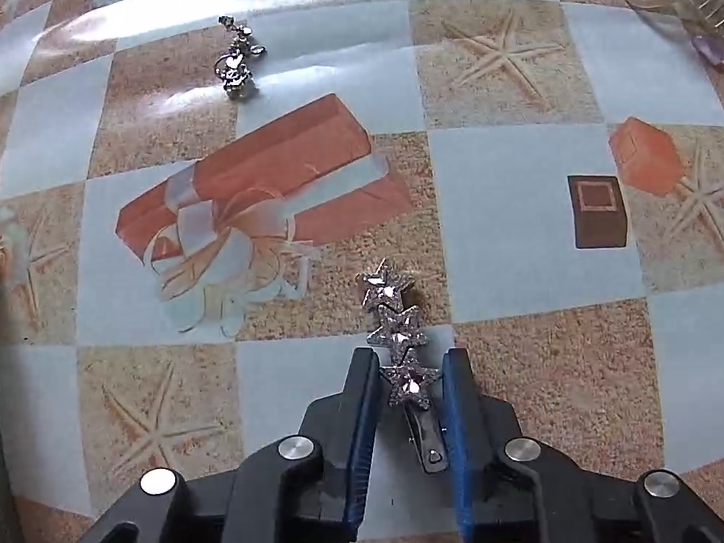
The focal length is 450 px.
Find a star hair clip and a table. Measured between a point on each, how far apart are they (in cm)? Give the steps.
Star hair clip: pixel (399, 344), depth ≈ 12.8 cm
Table: pixel (517, 215), depth ≈ 14.2 cm
Gap in the image plane ≈ 5.4 cm
Depth gap = 14.2 − 12.8 = 1.4 cm
Distance = √(gap in the image plane² + depth gap²) = √(5.4² + 1.4²) = 5.6 cm
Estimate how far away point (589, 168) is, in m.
0.147
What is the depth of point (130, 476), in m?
0.116
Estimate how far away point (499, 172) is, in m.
0.146
